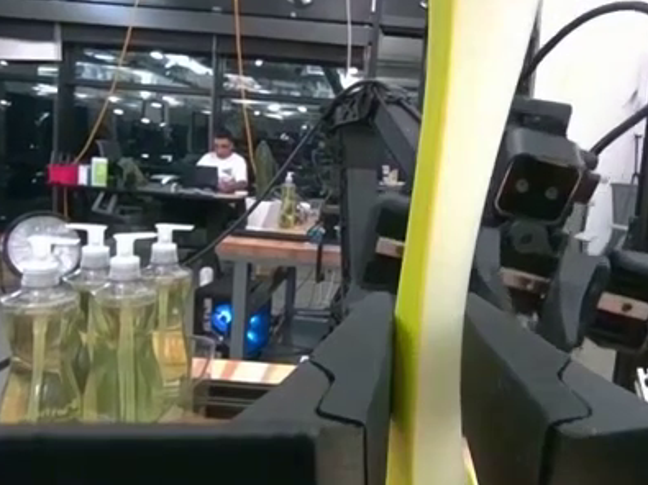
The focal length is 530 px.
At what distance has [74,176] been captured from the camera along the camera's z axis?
409.0 centimetres

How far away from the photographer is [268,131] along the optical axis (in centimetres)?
434.9

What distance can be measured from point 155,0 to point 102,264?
14.564 ft

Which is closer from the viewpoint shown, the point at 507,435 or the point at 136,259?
the point at 507,435

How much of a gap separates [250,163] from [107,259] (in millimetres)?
3755

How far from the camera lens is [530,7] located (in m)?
0.081

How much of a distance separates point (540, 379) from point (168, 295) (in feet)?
1.780

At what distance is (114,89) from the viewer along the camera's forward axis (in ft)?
14.606

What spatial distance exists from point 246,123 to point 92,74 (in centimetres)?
132.5

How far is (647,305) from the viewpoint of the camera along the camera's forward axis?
12.05 inches

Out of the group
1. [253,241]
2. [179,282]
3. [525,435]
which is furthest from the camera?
[253,241]

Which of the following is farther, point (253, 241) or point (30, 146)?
point (30, 146)

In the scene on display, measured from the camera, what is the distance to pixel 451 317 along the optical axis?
90 millimetres

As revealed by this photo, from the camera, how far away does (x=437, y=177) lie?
0.284ft

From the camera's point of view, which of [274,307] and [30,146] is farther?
[30,146]

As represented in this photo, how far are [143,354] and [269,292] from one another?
2.126 m

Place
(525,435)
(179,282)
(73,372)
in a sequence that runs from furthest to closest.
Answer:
(179,282) > (73,372) > (525,435)

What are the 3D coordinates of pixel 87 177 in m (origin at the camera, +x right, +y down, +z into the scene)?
(-1.730, -0.482, 4.084)

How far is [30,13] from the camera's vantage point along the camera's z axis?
14.827 feet

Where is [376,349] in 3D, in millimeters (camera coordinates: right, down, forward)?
(8, 16, 78)

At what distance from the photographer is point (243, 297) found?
6.904ft

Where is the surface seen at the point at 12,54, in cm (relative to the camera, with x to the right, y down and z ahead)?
(-255.9, -155.6, 458.1)
